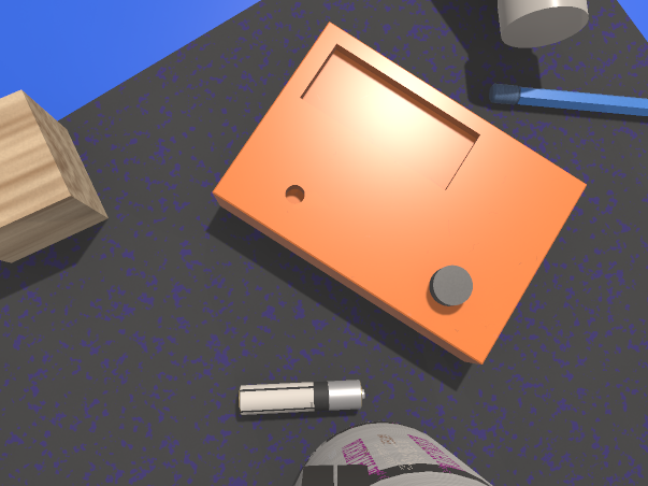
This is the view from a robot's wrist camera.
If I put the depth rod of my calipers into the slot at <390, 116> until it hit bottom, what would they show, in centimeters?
0.5

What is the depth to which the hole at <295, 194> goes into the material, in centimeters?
0.6

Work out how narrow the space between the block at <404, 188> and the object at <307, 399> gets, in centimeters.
2.7

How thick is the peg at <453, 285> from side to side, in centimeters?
1.4

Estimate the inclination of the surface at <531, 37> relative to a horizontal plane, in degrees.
90

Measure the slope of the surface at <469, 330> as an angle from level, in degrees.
0

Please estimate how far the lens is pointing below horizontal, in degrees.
81

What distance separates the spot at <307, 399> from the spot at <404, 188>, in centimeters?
8.3

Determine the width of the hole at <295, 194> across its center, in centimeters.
0.7

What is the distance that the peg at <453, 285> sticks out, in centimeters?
0.7

